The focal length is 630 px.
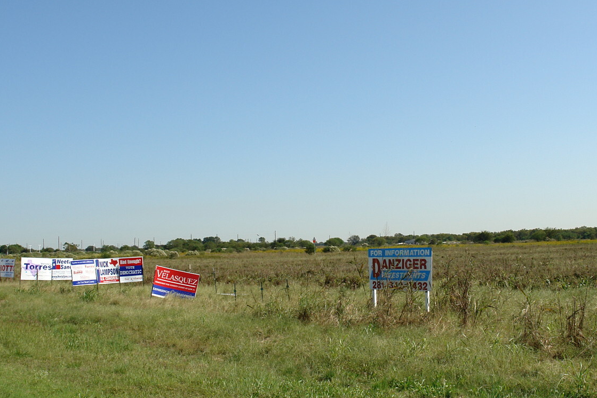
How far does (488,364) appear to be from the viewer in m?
10.0

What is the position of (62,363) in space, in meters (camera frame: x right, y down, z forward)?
(-4.45, 3.14, 12.31)

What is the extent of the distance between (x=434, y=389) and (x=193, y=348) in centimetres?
642

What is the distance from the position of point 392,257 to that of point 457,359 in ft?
20.5

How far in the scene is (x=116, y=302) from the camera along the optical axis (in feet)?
77.1

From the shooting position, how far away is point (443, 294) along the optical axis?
16.6m

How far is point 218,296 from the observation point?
2388cm

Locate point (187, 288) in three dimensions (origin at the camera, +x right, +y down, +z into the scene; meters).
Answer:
(-4.29, 3.56, 25.05)

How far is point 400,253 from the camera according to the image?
54.3 feet

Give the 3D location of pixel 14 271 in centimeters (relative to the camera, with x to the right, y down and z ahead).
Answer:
(-1806, 472, 4208)

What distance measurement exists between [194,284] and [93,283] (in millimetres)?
7761

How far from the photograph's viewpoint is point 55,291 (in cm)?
3022

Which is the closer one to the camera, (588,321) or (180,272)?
(588,321)

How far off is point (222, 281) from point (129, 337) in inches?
918

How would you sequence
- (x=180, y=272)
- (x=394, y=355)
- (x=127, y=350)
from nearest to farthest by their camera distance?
(x=394, y=355) < (x=127, y=350) < (x=180, y=272)

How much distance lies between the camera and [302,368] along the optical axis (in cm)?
1116

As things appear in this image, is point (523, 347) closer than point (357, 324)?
Yes

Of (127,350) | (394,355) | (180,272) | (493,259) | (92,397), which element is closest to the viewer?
(92,397)

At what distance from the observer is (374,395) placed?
29.7ft

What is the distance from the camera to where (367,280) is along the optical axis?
30182 millimetres

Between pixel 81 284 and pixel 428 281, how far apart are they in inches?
788

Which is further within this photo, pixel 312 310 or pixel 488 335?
pixel 312 310

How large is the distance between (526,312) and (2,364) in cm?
1001
